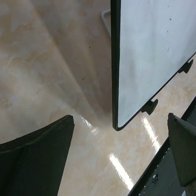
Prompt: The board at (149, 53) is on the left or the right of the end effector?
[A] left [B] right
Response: [B] right

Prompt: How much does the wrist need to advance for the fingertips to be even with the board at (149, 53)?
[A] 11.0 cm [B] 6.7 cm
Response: [B] 6.7 cm

